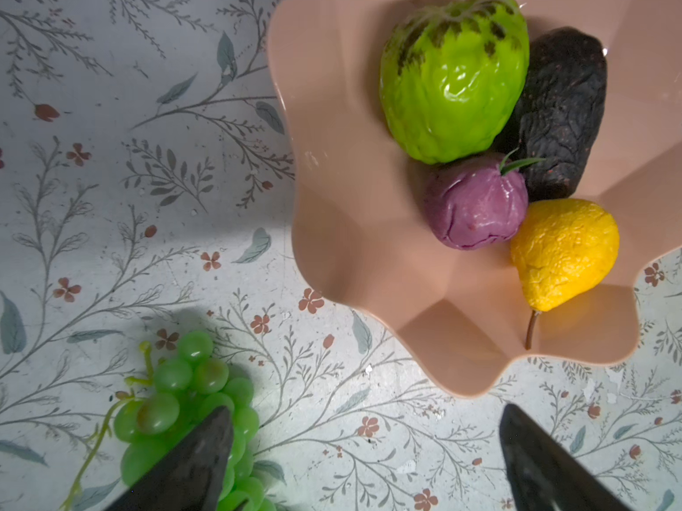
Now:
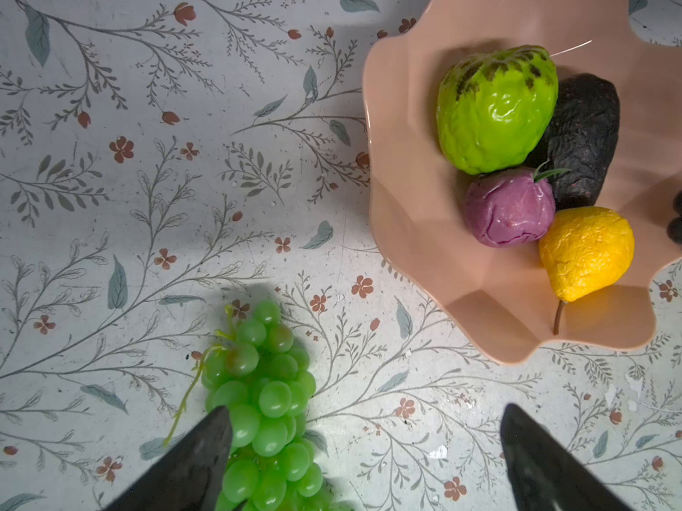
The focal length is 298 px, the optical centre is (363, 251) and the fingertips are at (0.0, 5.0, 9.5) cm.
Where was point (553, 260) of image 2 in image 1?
[526, 264]
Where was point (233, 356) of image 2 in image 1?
[146, 411]
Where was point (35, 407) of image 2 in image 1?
out of view
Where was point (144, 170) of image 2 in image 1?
[22, 183]
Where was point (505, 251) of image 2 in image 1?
[473, 252]
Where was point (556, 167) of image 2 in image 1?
[529, 152]
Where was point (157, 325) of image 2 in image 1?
[68, 367]
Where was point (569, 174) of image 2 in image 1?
[545, 159]
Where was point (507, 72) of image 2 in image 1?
[460, 35]
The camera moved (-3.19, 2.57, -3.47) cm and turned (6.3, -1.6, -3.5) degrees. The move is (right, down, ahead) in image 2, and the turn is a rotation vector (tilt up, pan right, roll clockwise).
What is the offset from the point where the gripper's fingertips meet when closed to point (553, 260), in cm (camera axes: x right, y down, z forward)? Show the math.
In image 1: (526, 264)
Lens distortion: small
With the camera's turn undone = (526, 264) rotated by (-6.3, 1.6, 3.5) degrees = (537, 308)
Shift in y = 308 − 260 = 48 px
Pixels from centre = 308 − 251 = 57 px
Depth = (focal length × move down − pixels from centre × move ahead) ÷ shift = (298 × 2.57 − 57 × (-3.47)) ÷ 48 = (765.86 − (-197.79)) ÷ 48 = 963.65 ÷ 48 = 20.1 cm
Right of the camera = (x − centre x) × depth ÷ focal length = (553 − 363) × 20.1 ÷ 298 = 12.8 cm
Down from the camera = (y − centre y) × depth ÷ focal length = (260 − 251) × 20.1 ÷ 298 = 0.6 cm
From the fingertips = (right, down, depth) − fingertips = (12.8, 0.6, 20.1) − (0.0, 5.0, 9.5) = (12.8, -4.4, 10.6) cm
Between the fingers? no
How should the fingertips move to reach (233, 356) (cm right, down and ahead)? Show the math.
In image 1: (146, 411)
Lens distortion: small
With the camera's turn undone = (146, 411) rotated by (-6.3, 1.6, 3.5) degrees = (134, 438)
Shift in x = 134 − 233 = -99 px
Pixels from centre = 134 − 363 = -229 px
Depth = (focal length × move right − pixels from centre × move ahead) ÷ shift = (298 × (-3.19) − (-229) × (-3.47)) ÷ (-99) = (-950.62 − 794.63) ÷ (-99) = -1745.25 ÷ (-99) = 17.6 cm
Right of the camera ≈ -7.7 cm
Down from the camera ≈ 5.9 cm
From the fingertips = (right, down, depth) − fingertips = (-7.7, 5.9, 17.6) − (0.0, 5.0, 9.5) = (-7.7, 0.9, 8.1) cm
Between the fingers? no
